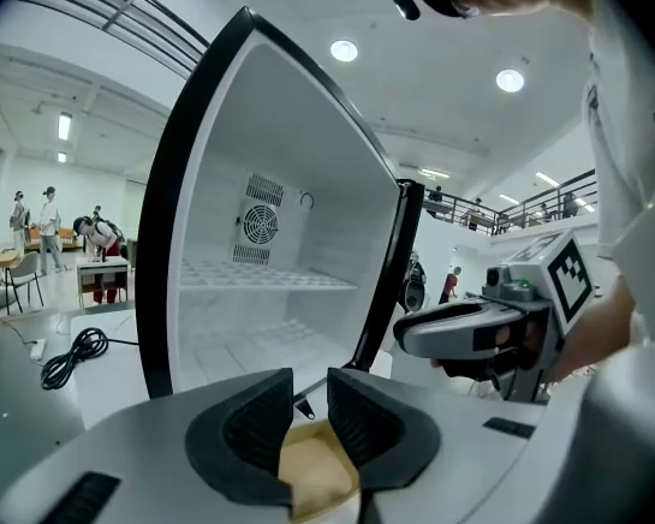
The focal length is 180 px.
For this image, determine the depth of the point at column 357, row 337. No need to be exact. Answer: 41cm
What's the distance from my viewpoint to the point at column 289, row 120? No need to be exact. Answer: 22cm
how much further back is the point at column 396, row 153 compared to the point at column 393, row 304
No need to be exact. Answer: 477cm
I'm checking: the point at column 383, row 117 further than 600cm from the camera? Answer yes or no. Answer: no
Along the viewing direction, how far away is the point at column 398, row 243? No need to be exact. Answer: 40cm
